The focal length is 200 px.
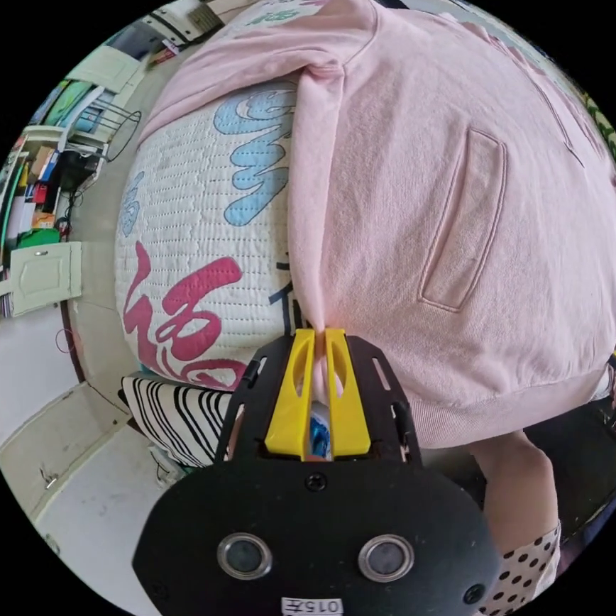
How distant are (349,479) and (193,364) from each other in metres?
0.210

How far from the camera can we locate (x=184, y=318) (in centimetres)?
18.1

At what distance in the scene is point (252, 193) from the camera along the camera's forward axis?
0.532 ft

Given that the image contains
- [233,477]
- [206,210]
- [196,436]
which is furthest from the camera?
[196,436]

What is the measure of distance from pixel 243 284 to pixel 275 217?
0.212ft

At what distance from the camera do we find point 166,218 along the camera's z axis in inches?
6.68

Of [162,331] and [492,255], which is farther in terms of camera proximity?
[162,331]

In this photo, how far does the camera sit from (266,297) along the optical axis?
0.174 metres

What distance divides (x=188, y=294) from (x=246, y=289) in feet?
0.204

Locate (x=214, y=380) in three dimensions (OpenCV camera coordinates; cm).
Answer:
(-10.9, 8.1, 20.6)

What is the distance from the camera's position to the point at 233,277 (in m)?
0.171

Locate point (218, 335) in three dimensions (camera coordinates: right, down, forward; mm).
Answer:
(-88, 25, 183)

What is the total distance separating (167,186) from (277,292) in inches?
6.93

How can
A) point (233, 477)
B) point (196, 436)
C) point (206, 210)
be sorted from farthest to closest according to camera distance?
point (196, 436)
point (206, 210)
point (233, 477)

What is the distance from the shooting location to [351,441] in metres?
0.057

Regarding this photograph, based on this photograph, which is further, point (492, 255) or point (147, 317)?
point (147, 317)

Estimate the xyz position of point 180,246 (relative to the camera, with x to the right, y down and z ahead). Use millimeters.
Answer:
(-125, -62, 170)

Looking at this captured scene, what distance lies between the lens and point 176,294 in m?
0.178

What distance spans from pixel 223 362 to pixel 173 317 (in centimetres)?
7.1

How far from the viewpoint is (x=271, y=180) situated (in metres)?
0.160

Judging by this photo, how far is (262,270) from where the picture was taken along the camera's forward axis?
17.0 centimetres

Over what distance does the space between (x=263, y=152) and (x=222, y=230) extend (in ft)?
0.276

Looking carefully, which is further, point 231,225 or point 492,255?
point 231,225
